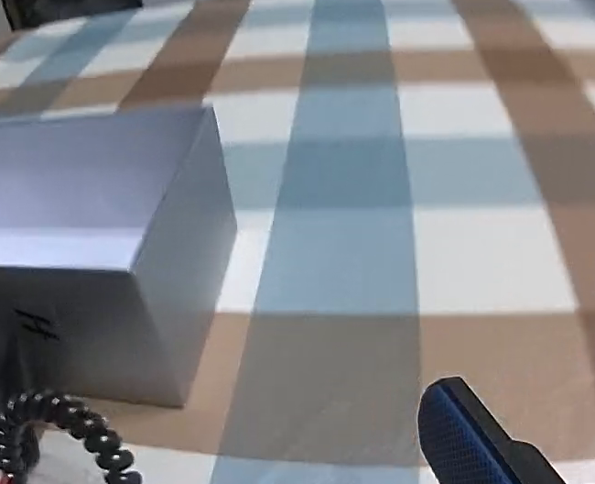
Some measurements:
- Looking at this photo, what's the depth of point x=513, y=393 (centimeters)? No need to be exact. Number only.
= 18
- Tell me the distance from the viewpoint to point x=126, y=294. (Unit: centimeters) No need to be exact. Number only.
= 15
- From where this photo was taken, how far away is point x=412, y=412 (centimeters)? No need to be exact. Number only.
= 18
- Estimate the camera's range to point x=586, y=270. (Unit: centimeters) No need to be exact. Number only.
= 21
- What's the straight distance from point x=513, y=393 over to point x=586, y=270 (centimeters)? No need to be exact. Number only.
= 7
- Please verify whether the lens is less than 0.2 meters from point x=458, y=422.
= yes
